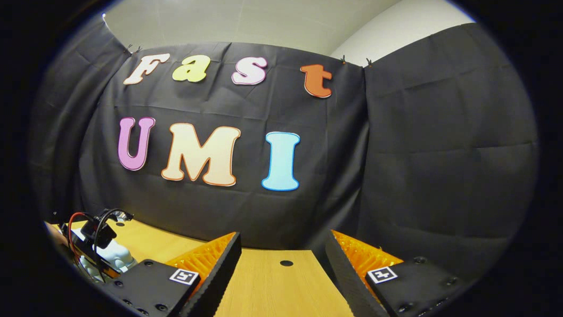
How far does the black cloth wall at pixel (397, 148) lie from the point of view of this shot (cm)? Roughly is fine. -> 68 cm.
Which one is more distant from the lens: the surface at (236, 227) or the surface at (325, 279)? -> The surface at (236, 227).
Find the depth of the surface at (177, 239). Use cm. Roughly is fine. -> 57 cm.
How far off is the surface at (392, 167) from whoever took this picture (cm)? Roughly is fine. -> 69 cm.
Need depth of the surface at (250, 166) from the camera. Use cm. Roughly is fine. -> 74 cm.
